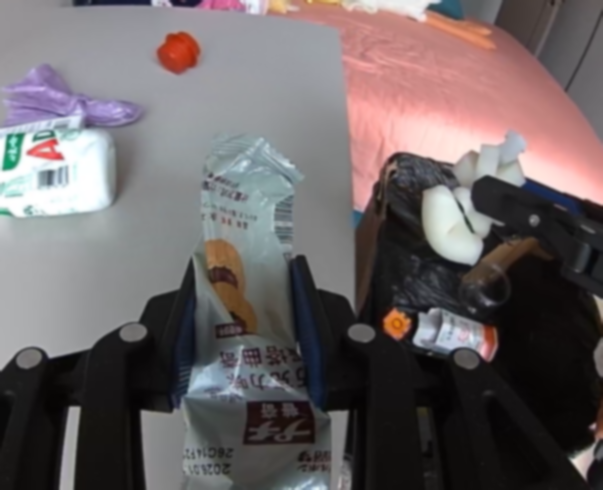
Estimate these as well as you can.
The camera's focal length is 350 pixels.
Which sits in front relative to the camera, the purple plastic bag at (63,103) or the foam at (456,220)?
foam
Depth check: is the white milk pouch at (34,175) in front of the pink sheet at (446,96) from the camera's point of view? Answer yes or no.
Yes.
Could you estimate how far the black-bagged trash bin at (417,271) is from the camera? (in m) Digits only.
0.564
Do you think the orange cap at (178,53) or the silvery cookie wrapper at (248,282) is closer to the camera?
silvery cookie wrapper
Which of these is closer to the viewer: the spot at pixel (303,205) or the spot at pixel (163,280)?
spot at pixel (163,280)
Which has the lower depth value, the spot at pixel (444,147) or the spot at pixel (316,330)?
spot at pixel (316,330)
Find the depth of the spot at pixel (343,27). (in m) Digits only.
1.137
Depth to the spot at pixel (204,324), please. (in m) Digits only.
0.092
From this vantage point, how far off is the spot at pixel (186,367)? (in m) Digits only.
0.081
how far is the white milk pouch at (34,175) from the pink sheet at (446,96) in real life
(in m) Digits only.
1.121
